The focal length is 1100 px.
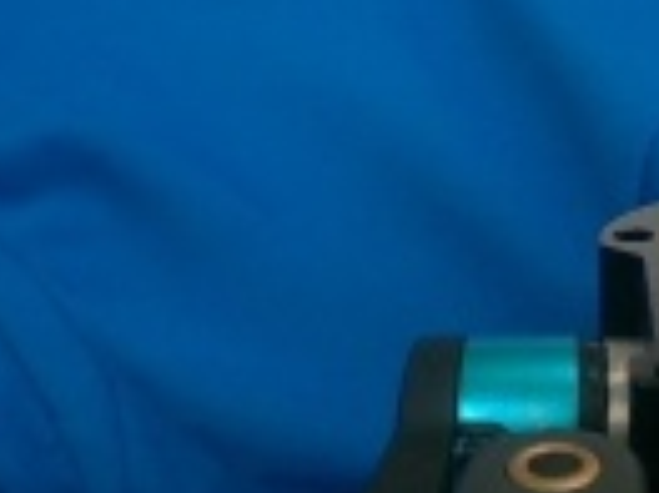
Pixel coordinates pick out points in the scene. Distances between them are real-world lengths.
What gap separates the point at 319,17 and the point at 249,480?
0.091 m

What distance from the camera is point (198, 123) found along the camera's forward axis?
206 mm

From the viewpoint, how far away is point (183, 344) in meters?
0.179

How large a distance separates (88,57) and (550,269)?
0.099 m

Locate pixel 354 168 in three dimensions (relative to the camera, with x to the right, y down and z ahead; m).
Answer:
(0.005, -0.013, 0.193)

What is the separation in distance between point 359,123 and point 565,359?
0.376 feet

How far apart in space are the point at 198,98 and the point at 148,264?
36 millimetres

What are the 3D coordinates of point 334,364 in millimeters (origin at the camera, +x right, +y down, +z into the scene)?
(2, 19, 175)

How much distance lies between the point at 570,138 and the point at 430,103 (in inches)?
1.08

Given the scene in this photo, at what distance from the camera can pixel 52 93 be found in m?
0.216

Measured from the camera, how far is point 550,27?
0.635ft

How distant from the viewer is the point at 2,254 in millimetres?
194

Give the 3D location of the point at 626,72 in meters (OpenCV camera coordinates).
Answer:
(0.051, -0.030, 0.183)

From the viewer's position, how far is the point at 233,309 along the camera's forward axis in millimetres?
182

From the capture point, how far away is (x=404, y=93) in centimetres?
19.8

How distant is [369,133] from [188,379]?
0.177 ft

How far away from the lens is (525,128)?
0.186m

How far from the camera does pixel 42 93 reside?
0.710 feet
